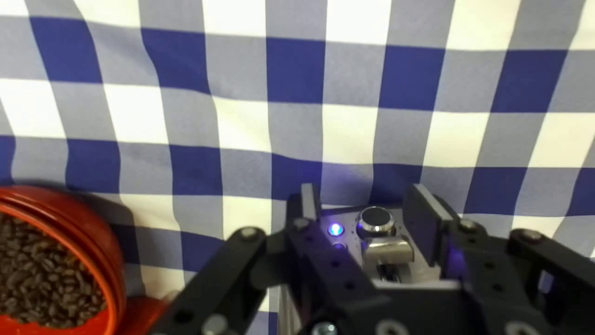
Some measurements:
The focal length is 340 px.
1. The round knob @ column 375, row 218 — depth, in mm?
The round knob @ column 375, row 218 sits about 229 millimetres away.
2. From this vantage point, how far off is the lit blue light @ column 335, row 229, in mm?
I'd estimate 241 millimetres.
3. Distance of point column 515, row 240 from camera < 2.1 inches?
no
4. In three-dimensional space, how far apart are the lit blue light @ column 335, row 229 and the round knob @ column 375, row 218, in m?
That's roughly 0.030 metres.
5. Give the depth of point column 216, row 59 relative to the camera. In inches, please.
It's roughly 9.2 inches from the lens.
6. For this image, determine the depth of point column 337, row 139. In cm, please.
I'd say 25.8 centimetres.
